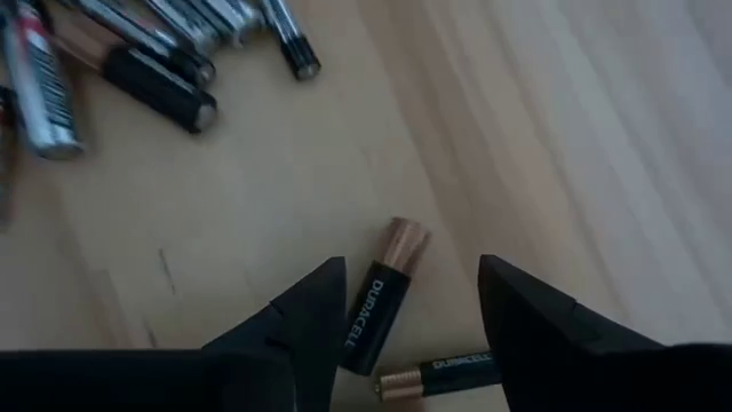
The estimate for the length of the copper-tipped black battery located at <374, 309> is 50mm.
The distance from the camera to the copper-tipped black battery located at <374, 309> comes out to 114mm.
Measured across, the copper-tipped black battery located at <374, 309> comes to 13mm.
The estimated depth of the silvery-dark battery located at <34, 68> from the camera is 110mm.
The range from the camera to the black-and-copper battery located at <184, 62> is 121mm.
